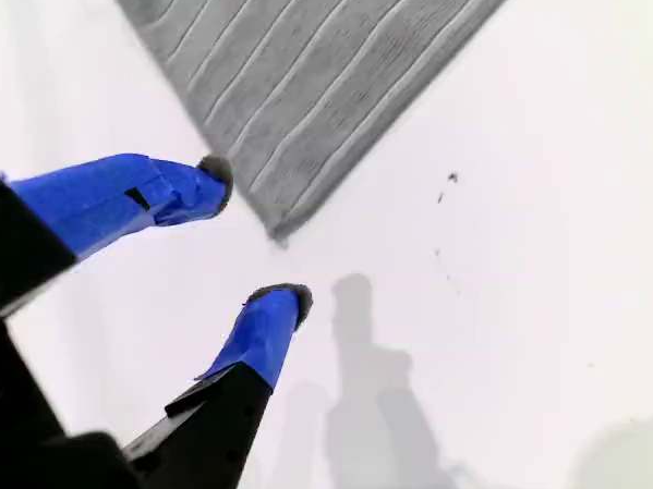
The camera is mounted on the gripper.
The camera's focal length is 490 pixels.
the surface at [134, 338] depth (from camera) ... 0.27 m
the surface at [14, 147] vs the surface at [225, 220] nearer ... the surface at [225, 220]
the surface at [210, 113] depth value ... 0.23 m
distant one of the surface at [216, 126], the surface at [33, 56] ... the surface at [33, 56]
camera range to the surface at [195, 60] ... 0.24 m
direct distance the surface at [134, 338]–the surface at [216, 126] ... 0.12 m
